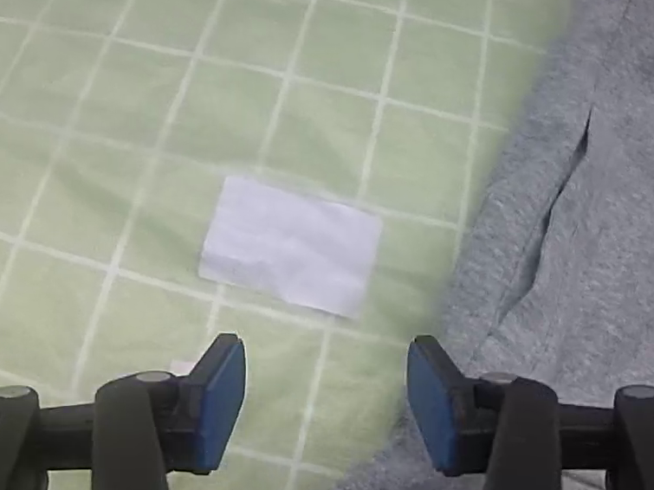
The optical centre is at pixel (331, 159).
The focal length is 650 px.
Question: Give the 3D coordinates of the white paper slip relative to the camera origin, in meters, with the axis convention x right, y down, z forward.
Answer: (-0.012, 0.016, 0.225)

